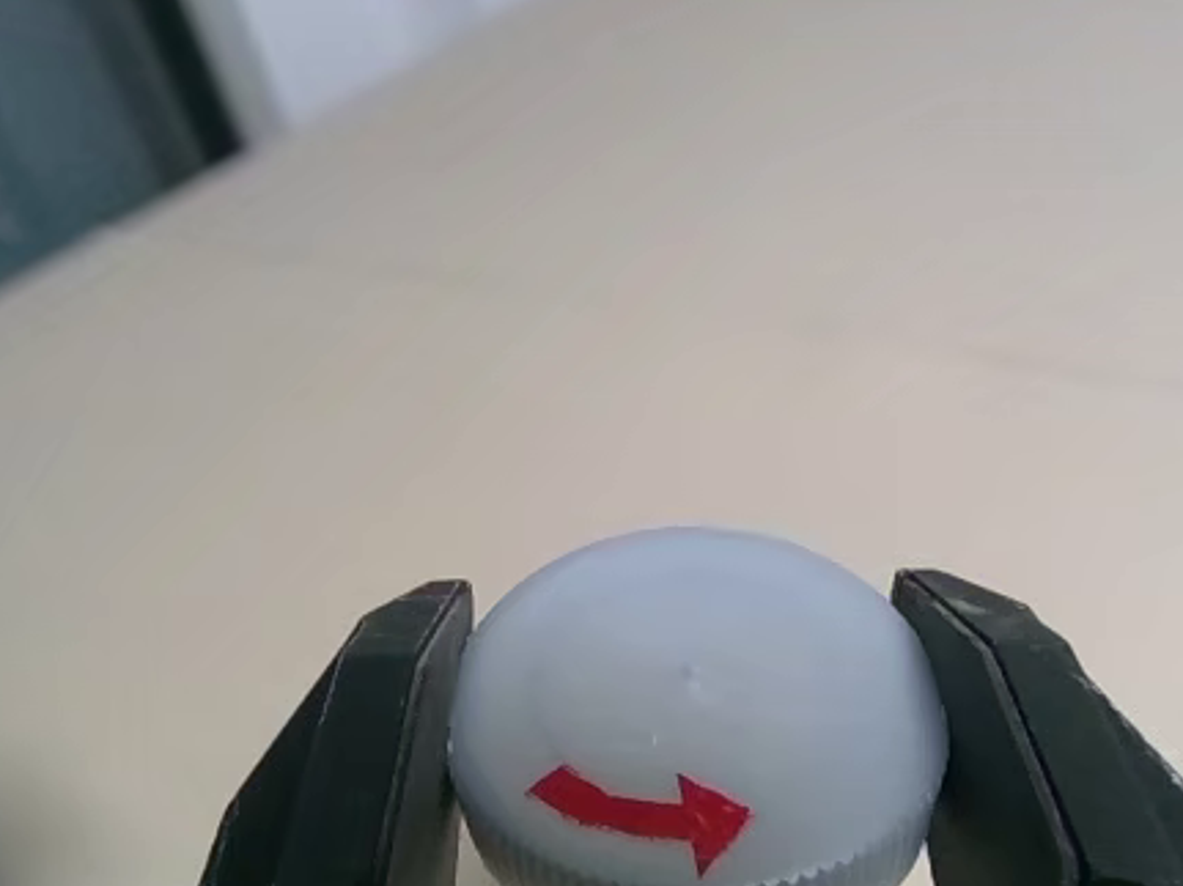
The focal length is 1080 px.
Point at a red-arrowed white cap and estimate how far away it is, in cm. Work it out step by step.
Position in the image: (698, 736)
Edges: (454, 715), (939, 776)
Size in the image = √((939 - 454)² + (776 - 715)²) = 489 px
True size ≈ 4.6 cm
Depth = focal length × true size / size in the image = 1080 × 4.6 / 489 = 10.2 cm
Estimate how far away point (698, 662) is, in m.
0.10
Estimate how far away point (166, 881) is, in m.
0.35
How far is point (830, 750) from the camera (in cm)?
9.7
